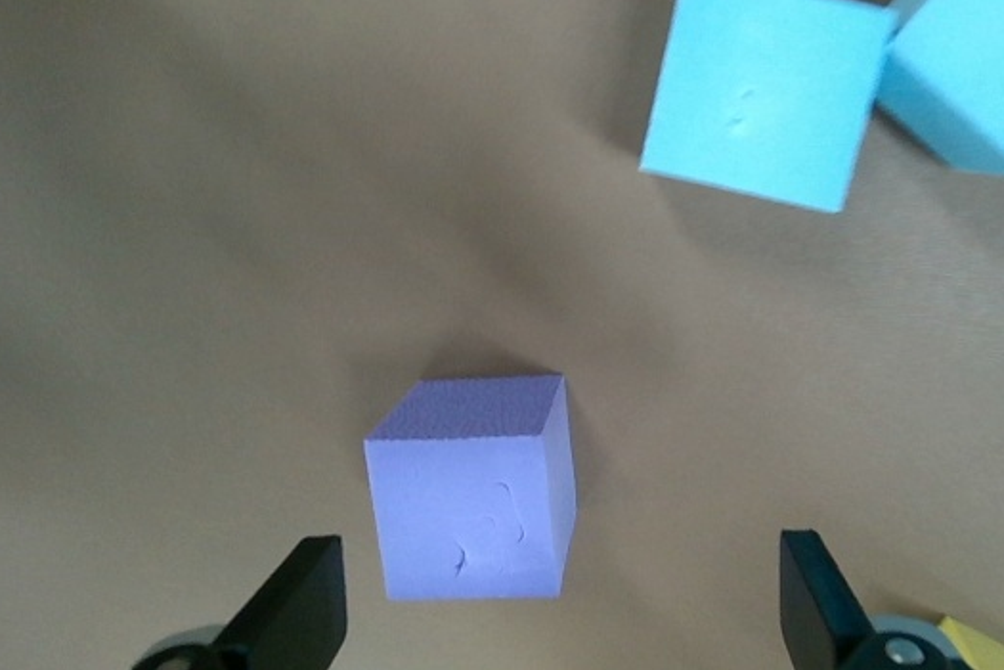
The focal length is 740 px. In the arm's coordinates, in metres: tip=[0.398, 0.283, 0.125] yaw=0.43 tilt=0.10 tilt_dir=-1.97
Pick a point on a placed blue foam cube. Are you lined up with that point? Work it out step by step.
Placed blue foam cube: at (473, 483)
Where the gripper would land: (603, 369)
Offset right in the picture ≈ -0.038 m
Offset up in the picture ≈ -0.019 m
Picture right, in the arm's axes = (cos(yaw), sin(yaw)) = (cos(0.43), sin(0.43)) = (0.909, 0.417)
Picture up, in the arm's axes = (-sin(yaw), cos(yaw)) = (-0.417, 0.909)
Move = offset right * picture right + offset up * picture up = -0.038 * (0.909, 0.417) + (-0.019) * (-0.417, 0.909) = (-0.027, -0.033) m
Target = tip + move = (0.398, 0.283) + (-0.027, -0.033) = (0.371, 0.250) m
Distance to move = sqrt((-0.027)^2 + (-0.033)^2) = 0.043 m
Lined up (within 0.02 m)? 0.043 >= 0.02, so no
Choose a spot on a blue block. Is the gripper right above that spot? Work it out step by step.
Blue block: at (773, 64)
Where the gripper would land: (603, 369)
Offset right in the picture ≈ 0.054 m
Offset up in the picture ≈ 0.108 m
Picture right, in the arm's axes = (cos(yaw), sin(yaw)) = (cos(0.43), sin(0.43)) = (0.909, 0.417)
Picture up, in the arm's axes = (-sin(yaw), cos(yaw)) = (-0.417, 0.909)
Move = offset right * picture right + offset up * picture up = 0.054 * (0.909, 0.417) + 0.108 * (-0.417, 0.909) = (0.004, 0.121) m
Target = tip + move = (0.398, 0.283) + (0.004, 0.121) = (0.402, 0.404) m
Distance to move = sqrt(0.004^2 + 0.121^2) = 0.121 m
Lined up (within 0.02 m)? 0.121 >= 0.02, so no
